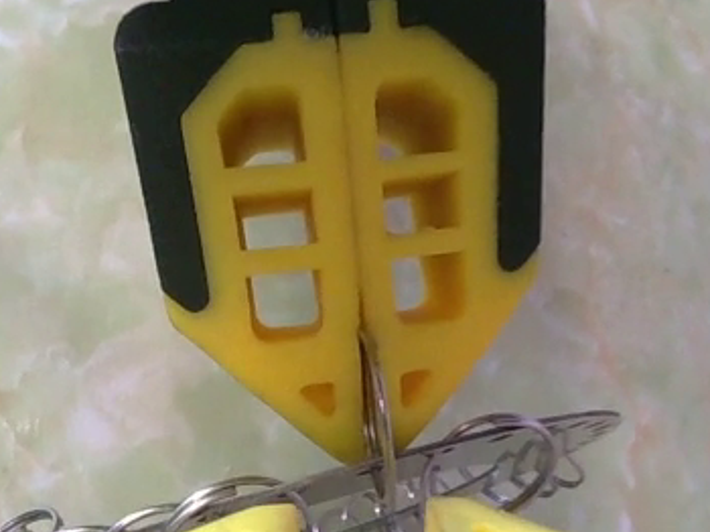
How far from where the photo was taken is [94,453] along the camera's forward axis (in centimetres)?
22.7

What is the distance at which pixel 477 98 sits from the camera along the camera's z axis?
99 mm

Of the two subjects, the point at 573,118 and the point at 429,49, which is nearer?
the point at 429,49

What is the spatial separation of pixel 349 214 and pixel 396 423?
0.032 meters

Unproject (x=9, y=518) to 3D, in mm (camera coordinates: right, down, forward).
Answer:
(-93, 68, 213)

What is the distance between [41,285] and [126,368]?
36mm

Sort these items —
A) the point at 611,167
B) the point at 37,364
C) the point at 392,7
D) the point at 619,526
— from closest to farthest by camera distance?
the point at 392,7 → the point at 37,364 → the point at 619,526 → the point at 611,167

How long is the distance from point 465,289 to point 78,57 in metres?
0.205

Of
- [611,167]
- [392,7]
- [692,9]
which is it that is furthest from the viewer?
[692,9]

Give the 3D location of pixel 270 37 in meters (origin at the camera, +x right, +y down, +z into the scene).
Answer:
(-0.010, -0.028, 0.094)

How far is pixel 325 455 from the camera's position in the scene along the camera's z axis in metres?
0.252

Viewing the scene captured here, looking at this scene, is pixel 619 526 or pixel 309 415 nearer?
pixel 309 415

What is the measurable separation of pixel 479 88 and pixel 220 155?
0.033 m

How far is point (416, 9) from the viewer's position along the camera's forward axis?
94 millimetres

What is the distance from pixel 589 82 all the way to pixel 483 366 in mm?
148

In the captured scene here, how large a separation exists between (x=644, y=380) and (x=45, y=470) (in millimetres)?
216

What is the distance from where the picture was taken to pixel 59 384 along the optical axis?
9.03 inches

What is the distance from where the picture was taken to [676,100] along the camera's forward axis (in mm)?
368

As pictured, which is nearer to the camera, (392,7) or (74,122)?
(392,7)

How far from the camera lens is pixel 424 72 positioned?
9.7cm

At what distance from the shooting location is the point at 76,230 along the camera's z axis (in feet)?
0.807

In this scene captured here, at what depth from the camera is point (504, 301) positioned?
10.9cm

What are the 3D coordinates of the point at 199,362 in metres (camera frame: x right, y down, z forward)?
(-0.048, 0.030, 0.247)
